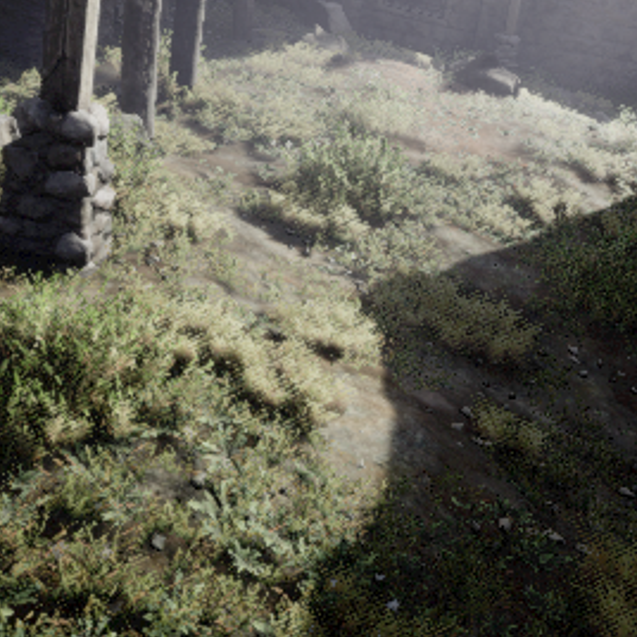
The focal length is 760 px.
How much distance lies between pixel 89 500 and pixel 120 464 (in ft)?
0.70

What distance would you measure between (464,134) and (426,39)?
10.2 metres

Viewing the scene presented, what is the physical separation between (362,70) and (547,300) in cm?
765

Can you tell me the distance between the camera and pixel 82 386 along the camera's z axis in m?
4.11

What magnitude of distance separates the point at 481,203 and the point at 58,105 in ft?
20.8

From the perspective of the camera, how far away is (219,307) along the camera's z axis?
17.5 ft

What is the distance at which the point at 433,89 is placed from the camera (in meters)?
14.5

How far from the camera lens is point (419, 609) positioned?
12.0 feet

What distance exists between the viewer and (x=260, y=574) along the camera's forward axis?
11.8 feet

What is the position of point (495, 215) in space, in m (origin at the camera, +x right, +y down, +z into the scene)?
(2.33, -1.41, 9.88)

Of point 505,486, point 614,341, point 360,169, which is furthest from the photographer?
point 360,169

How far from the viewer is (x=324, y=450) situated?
459 centimetres

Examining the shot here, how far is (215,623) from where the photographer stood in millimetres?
3168

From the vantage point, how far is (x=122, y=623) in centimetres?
326

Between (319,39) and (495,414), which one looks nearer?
(495,414)

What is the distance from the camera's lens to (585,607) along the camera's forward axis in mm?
4111

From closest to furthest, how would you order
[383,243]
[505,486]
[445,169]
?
[505,486], [383,243], [445,169]

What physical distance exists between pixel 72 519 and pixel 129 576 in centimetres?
49

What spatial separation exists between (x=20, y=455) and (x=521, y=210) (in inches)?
310

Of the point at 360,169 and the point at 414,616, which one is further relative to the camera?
the point at 360,169

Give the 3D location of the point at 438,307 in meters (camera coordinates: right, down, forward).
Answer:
(1.16, -0.15, 7.40)

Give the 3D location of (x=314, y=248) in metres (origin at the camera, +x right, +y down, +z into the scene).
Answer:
(-0.04, -0.81, 8.25)

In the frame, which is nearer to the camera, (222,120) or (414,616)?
(414,616)
